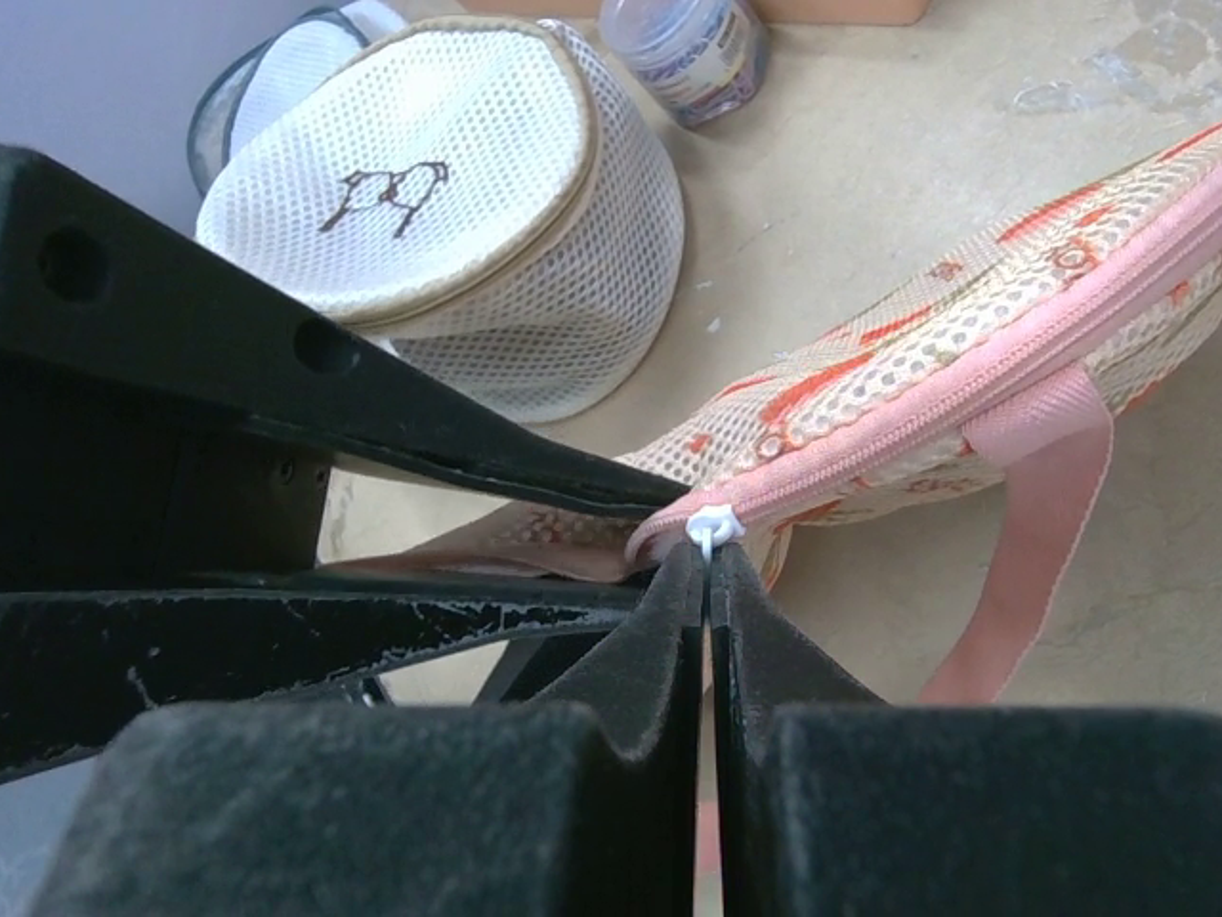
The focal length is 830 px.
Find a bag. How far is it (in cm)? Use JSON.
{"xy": [449, 201], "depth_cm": 30.8}
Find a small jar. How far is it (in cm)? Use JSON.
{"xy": [692, 42], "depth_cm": 34.2}
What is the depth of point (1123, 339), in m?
0.129
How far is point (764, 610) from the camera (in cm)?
10.7
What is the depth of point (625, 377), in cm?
36.2
